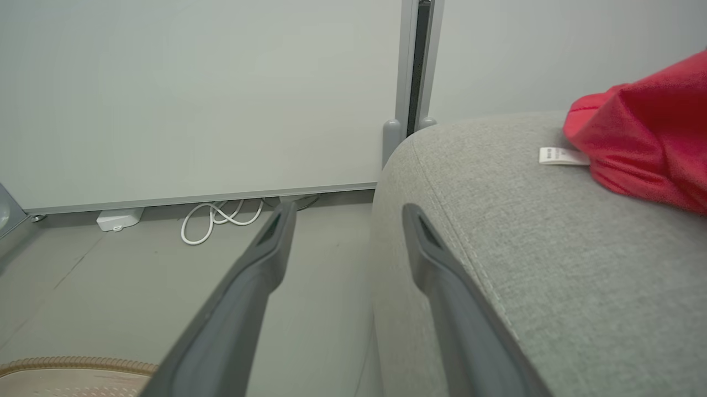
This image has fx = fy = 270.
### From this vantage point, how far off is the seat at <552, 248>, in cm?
13.8 cm.

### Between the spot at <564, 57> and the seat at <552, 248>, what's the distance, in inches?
23.8 in.

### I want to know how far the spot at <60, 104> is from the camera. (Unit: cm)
50.8 cm.

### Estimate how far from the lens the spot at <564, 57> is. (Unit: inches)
21.0 in.

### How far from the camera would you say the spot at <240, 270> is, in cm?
7.4 cm.

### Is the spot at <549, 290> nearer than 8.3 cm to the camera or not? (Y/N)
N.

